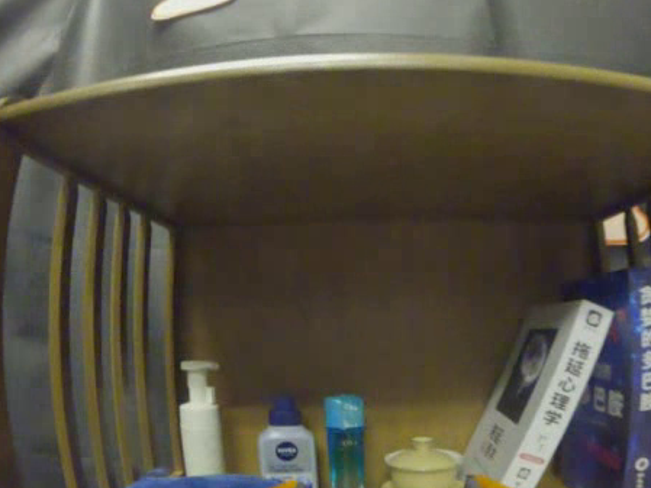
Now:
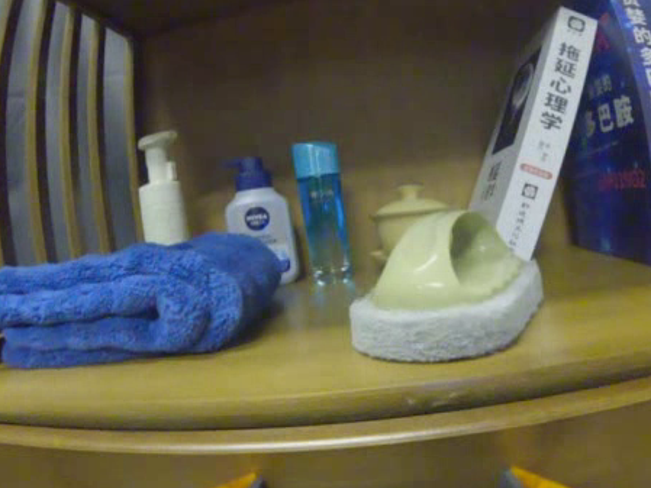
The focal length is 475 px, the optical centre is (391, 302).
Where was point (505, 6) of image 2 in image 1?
[532, 241]
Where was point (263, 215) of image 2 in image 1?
[292, 448]
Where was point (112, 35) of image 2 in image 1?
[155, 228]
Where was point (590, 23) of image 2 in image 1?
[606, 317]
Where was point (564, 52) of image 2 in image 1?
[577, 351]
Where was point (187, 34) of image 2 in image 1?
[229, 233]
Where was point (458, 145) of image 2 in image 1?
[468, 384]
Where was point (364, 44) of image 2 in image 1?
[395, 275]
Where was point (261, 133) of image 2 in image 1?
[292, 352]
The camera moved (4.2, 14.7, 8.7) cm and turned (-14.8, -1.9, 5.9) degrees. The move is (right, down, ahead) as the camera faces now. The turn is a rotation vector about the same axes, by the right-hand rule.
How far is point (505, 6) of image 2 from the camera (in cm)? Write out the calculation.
In image 1: (532, 241)
Lens distortion: too large to triangulate
Depth by eye ≈ 44.5 cm
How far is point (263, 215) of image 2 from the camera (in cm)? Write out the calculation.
In image 1: (292, 448)
Lens distortion: too large to triangulate
Depth by eye ≈ 42.8 cm
